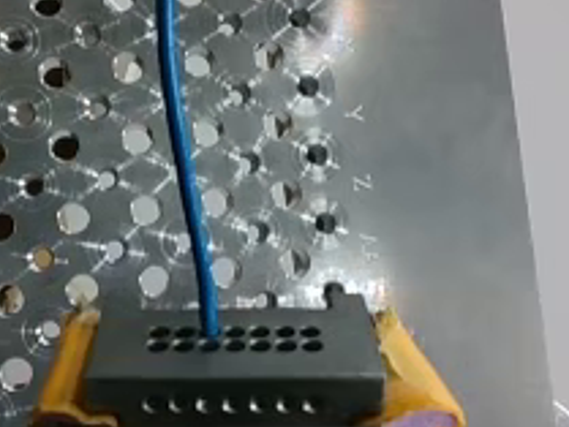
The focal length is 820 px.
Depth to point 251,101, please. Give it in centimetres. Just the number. 23.3
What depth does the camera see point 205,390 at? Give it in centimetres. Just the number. 11.0
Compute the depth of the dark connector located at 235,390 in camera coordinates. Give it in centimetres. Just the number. 11.0
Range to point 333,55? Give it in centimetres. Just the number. 23.9
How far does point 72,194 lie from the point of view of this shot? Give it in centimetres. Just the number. 22.0
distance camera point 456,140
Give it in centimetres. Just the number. 24.6
